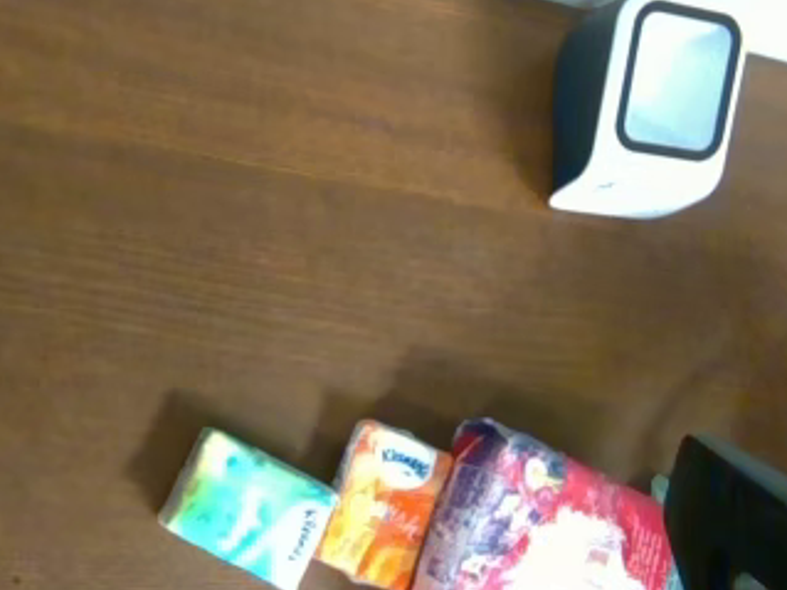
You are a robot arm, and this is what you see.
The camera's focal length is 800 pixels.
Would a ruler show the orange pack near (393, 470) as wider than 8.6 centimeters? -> No.
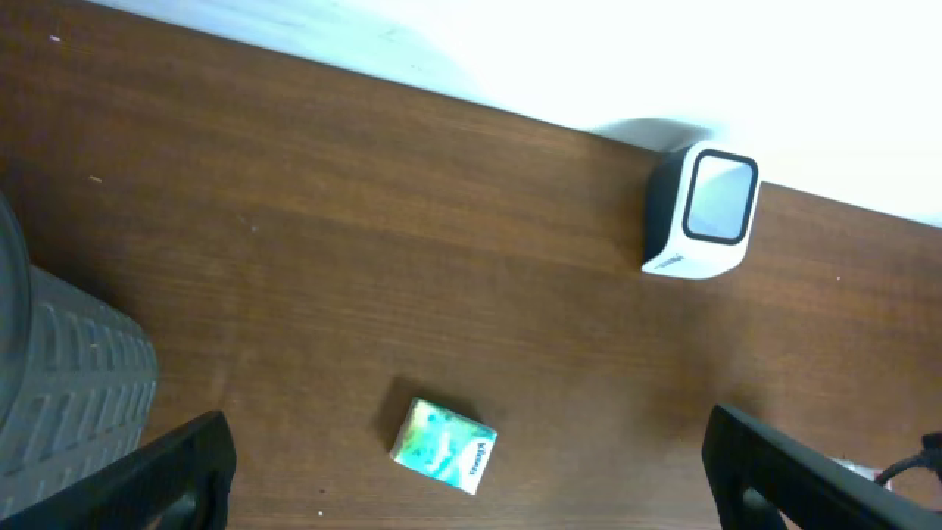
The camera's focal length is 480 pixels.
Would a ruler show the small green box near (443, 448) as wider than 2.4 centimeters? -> Yes.
